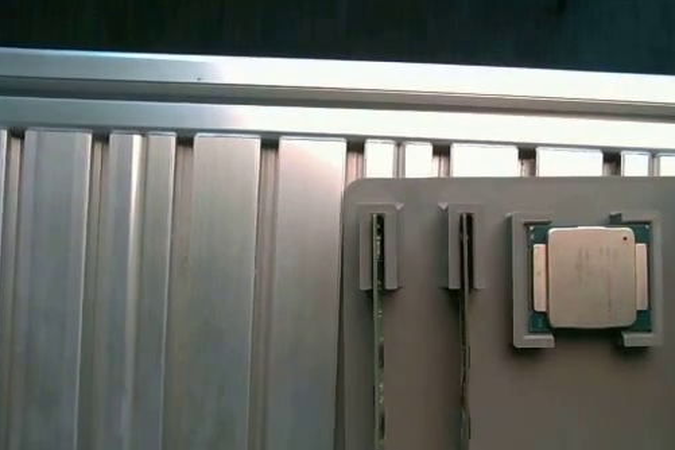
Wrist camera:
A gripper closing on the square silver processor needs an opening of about 1.5 inches.
